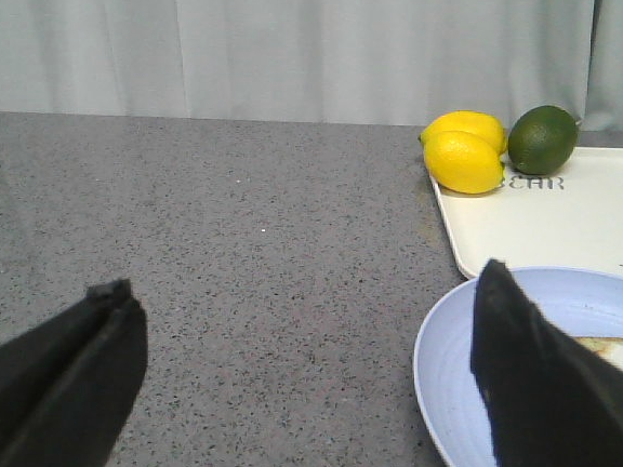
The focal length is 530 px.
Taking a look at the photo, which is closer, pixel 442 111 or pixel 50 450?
pixel 50 450

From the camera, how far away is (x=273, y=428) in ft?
1.010

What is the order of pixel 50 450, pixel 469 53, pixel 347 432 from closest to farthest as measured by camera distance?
pixel 50 450 → pixel 347 432 → pixel 469 53

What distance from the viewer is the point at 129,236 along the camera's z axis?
0.476 metres

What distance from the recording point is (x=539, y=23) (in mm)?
622

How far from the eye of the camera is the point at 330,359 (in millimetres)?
352

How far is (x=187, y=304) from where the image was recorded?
0.399 metres

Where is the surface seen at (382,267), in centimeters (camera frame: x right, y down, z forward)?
(5.8, 2.8, 43.7)

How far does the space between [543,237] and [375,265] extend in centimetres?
16.1

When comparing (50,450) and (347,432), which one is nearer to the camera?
(50,450)

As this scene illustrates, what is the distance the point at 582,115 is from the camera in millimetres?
685

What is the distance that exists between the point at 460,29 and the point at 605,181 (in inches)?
9.58

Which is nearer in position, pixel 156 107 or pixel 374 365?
pixel 374 365

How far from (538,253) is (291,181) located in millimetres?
254

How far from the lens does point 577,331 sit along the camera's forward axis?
0.364 meters

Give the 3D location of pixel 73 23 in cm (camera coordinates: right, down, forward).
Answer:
(-29.8, -26.3, 66.2)

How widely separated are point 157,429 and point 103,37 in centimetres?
53.8

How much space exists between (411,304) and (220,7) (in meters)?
0.445

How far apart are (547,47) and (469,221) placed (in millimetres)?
293

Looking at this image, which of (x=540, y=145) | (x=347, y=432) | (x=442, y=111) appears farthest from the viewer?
(x=442, y=111)

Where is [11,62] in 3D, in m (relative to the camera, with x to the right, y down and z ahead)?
(-0.393, -0.225, 0.699)

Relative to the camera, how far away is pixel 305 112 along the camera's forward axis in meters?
0.708

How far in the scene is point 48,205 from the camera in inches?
20.55
